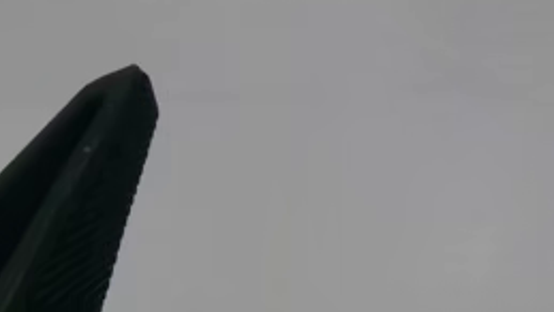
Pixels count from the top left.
How far is the point at column 277, row 122 from me, looking through this camera? 0.323 m, roughly.
Let me know whether the point at column 185, row 54 is farther from the camera than 0.2 m. Write 1 for yes and 0 for no. 1
Could you estimate how far the point at column 22, row 95 is from the camera? The camera is 0.348 m from the point at column 22, row 95.
